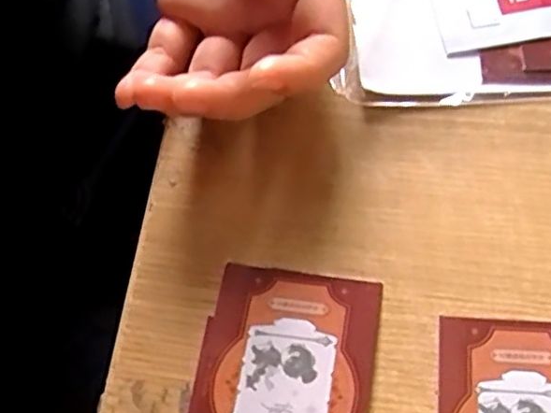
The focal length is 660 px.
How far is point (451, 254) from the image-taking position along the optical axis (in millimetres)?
224

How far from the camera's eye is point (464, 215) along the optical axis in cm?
23.2

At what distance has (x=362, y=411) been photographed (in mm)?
203

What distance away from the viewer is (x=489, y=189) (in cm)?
23.5

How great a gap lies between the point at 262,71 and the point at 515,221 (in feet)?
0.333

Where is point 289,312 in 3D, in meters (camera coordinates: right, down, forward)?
(0.005, 0.036, 0.219)

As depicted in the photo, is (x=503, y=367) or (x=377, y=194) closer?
(x=503, y=367)

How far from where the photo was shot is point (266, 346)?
0.703ft

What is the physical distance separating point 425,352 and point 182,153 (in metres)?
0.116

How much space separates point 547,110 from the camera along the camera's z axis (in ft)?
0.800

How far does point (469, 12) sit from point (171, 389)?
181 millimetres

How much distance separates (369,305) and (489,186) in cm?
6.3

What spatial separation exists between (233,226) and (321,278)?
0.038 meters

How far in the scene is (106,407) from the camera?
0.214 meters

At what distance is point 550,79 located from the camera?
250 millimetres

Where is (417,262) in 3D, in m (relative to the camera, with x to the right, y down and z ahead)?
(0.049, 0.019, 0.224)

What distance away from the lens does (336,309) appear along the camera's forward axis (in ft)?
0.716

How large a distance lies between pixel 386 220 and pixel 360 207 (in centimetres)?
1.0

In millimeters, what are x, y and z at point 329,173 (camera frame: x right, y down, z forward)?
(20, -12, 244)
